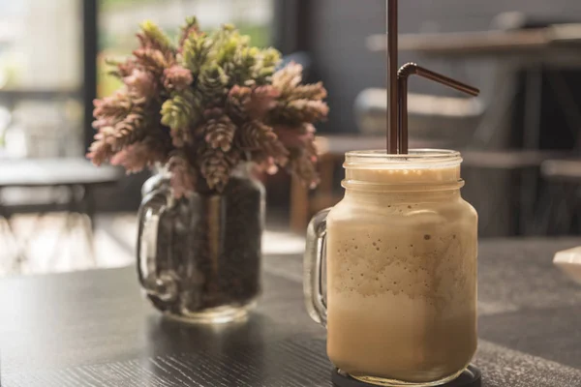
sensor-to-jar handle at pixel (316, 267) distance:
88.6 centimeters
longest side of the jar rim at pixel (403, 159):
6.7 centimeters
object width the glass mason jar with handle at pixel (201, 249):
11.7 centimeters
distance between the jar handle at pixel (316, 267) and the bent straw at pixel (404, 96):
12.7 centimeters
